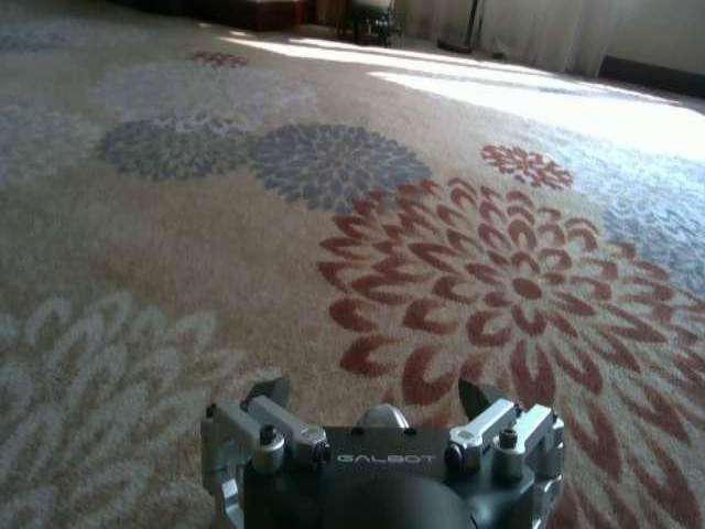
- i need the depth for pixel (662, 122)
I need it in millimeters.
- Around 1371 mm.
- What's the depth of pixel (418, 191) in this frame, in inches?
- 26 in or so.
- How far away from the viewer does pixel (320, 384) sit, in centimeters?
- The depth is 33 cm.
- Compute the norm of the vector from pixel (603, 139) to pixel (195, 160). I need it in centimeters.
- Estimated: 115 cm.
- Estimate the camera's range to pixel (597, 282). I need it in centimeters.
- The depth is 51 cm.
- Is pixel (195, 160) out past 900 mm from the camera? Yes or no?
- No.
